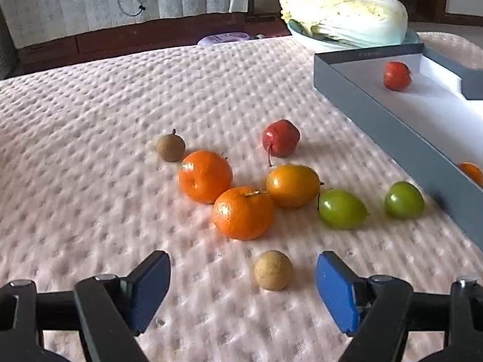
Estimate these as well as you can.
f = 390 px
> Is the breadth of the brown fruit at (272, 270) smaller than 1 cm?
no
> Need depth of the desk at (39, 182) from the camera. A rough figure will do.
32 cm
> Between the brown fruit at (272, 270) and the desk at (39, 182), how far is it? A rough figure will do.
23 cm
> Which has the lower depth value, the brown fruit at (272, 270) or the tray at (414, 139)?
the brown fruit
